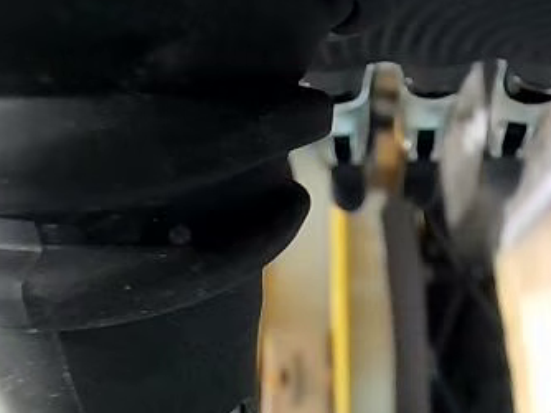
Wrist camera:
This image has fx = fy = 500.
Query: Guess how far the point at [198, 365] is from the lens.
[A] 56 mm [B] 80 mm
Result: [B] 80 mm
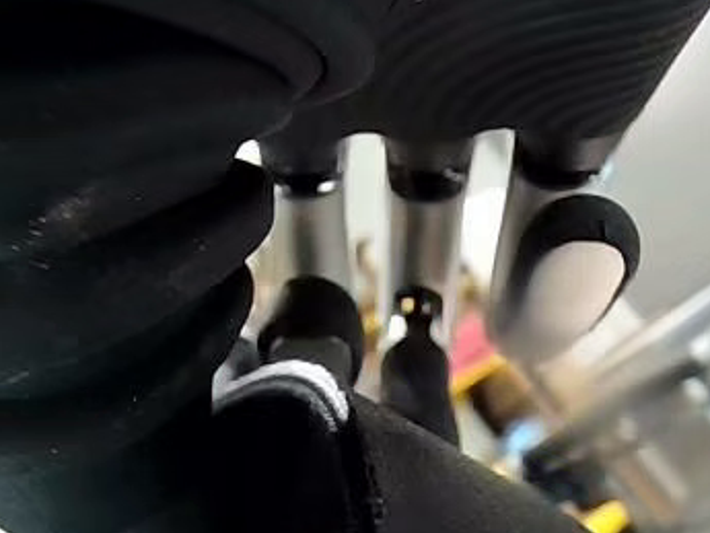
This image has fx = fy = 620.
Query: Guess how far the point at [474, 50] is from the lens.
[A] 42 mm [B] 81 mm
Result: [B] 81 mm
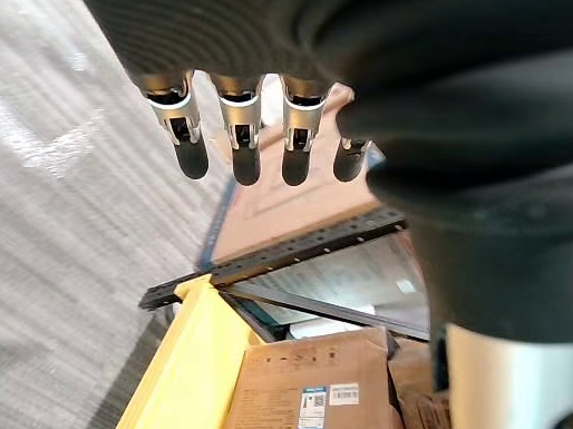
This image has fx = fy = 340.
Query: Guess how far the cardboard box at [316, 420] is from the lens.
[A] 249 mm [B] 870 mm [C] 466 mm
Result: [C] 466 mm
